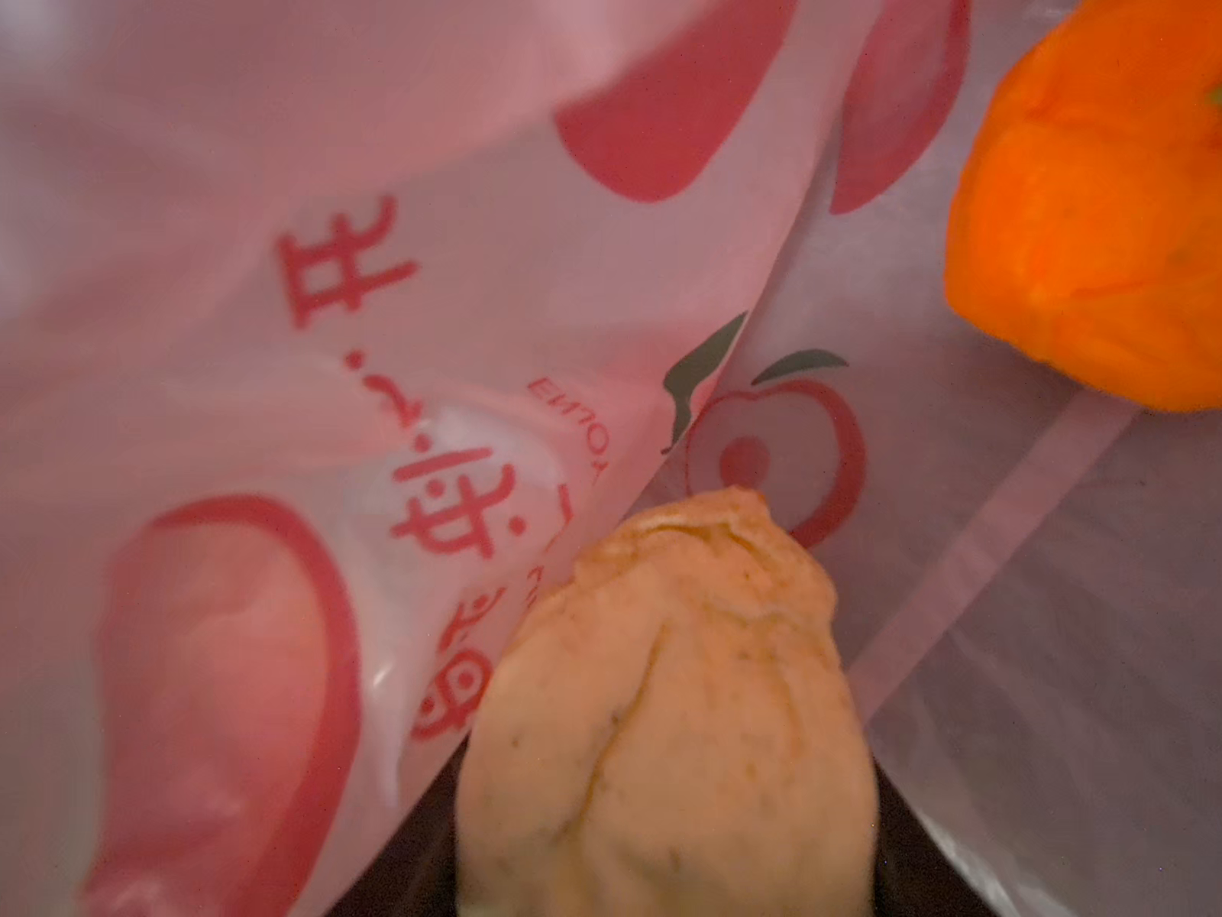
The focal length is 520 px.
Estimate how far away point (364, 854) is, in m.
0.086
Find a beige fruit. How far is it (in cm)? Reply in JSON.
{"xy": [667, 772], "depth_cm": 6.5}
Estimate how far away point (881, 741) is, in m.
0.115
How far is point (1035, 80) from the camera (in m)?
0.079
